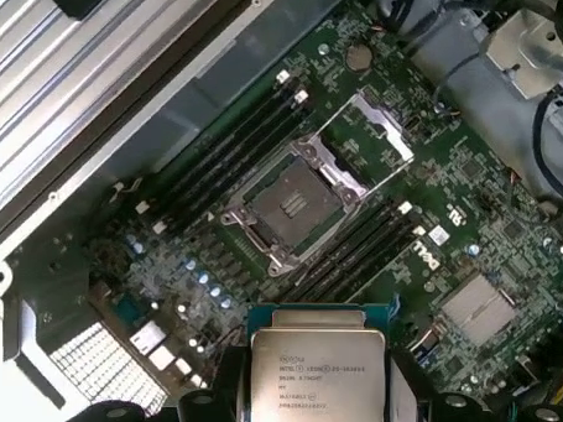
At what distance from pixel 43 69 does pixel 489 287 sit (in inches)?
16.09

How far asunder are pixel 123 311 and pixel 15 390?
0.129 meters

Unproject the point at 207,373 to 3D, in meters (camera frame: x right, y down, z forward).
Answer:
(-0.059, 0.130, 0.389)

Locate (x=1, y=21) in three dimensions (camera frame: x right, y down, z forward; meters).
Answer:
(-0.239, -0.162, 0.415)

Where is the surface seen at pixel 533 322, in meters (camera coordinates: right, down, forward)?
(0.202, 0.089, 0.388)

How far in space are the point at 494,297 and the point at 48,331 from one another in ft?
1.043

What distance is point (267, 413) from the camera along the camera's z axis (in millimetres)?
154

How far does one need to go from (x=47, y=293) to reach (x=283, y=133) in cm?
20.3

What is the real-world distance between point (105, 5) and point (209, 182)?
0.578 ft

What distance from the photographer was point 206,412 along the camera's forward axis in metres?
0.104

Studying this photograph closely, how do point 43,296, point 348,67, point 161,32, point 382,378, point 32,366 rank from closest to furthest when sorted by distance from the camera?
point 382,378 < point 32,366 < point 43,296 < point 348,67 < point 161,32

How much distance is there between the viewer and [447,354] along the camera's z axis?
39.2 centimetres

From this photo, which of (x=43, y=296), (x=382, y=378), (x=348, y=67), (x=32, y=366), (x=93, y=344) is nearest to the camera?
(x=382, y=378)

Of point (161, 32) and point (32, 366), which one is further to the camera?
point (161, 32)

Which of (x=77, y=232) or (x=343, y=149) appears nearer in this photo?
(x=77, y=232)

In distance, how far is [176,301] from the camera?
0.395 m

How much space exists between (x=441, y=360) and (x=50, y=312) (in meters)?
0.293

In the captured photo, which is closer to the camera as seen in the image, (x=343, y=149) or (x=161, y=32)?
(x=343, y=149)

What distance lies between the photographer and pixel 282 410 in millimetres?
154

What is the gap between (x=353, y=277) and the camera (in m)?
0.388

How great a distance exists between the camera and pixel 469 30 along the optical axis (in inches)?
15.39

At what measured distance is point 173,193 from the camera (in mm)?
391

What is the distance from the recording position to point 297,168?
0.384 metres
